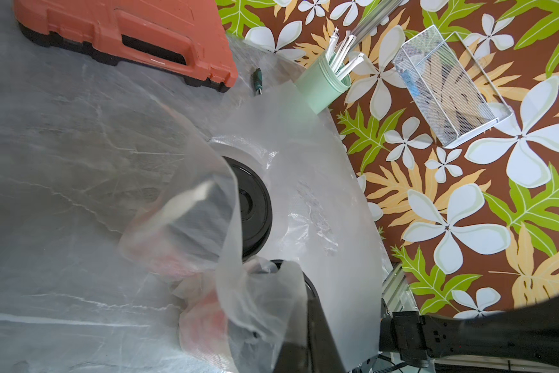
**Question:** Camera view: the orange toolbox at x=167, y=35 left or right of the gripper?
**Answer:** It's left for the orange toolbox.

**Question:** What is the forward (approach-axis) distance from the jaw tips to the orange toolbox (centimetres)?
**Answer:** I'd say 34.3 cm.

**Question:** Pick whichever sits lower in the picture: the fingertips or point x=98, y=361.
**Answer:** In the picture, point x=98, y=361 appears lower than the fingertips.

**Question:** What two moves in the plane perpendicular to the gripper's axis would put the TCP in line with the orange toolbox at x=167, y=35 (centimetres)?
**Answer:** The gripper should go 21.7 cm to the left and 13.9 cm up.

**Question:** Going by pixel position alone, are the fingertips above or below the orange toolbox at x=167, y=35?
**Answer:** In the image, the fingertips are below the orange toolbox at x=167, y=35.

